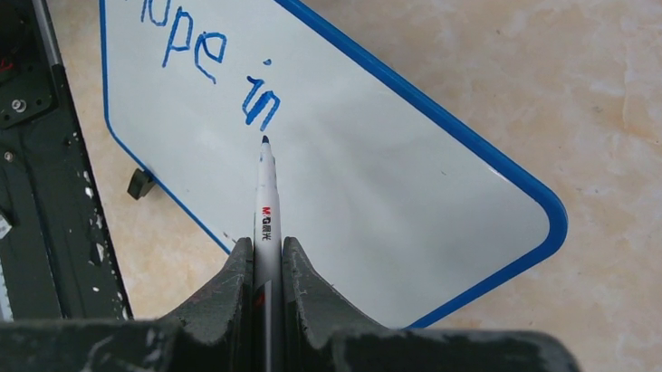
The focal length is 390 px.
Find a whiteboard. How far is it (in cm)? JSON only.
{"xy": [422, 219], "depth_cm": 19.8}
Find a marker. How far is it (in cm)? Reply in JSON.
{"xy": [267, 237], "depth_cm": 13.5}
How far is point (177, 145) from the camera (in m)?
0.30
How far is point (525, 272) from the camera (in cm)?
30.9
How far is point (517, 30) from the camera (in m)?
0.33
